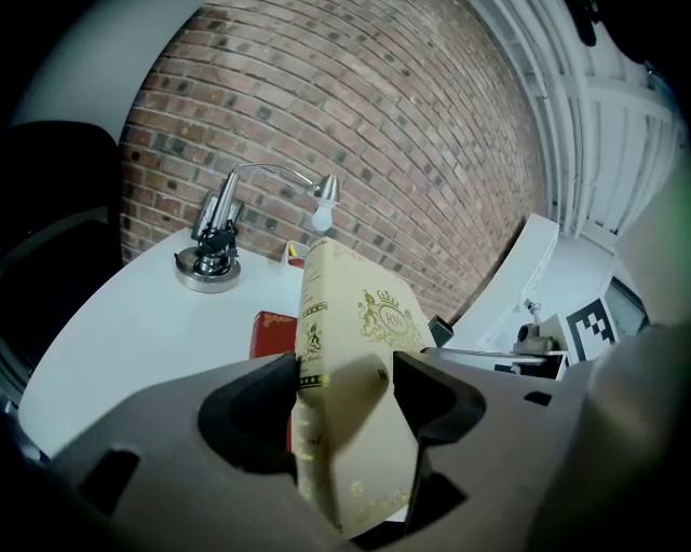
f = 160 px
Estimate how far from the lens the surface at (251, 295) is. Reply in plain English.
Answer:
The depth is 339 millimetres.
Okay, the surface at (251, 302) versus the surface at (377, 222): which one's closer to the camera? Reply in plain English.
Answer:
The surface at (251, 302) is the nearer one.
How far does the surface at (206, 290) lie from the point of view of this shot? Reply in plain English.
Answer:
Roughly 263 millimetres from the viewpoint.
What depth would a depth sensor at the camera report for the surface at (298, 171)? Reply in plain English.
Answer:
About 417 millimetres from the camera.
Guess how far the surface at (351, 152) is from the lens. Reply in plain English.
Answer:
429 millimetres from the camera.
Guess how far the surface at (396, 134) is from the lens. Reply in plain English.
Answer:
Depth: 427 millimetres.
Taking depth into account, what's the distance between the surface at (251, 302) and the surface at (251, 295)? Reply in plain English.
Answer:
Roughly 22 millimetres.
